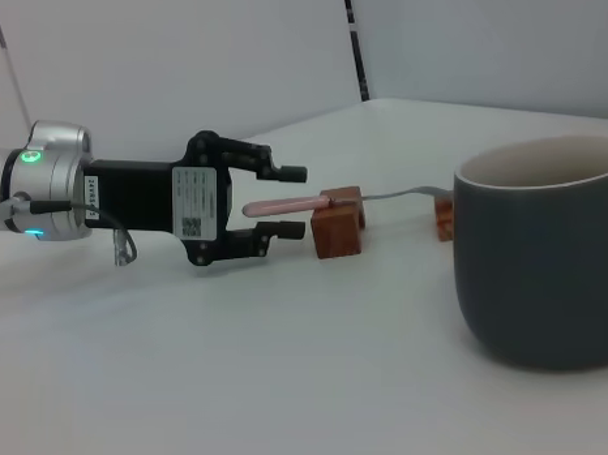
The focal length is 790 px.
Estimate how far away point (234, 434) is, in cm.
35.3
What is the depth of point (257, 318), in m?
0.462
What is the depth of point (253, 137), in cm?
95.1
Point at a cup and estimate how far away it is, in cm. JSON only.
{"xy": [557, 254], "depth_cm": 32.7}
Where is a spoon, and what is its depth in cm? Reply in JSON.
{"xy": [304, 202], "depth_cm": 53.8}
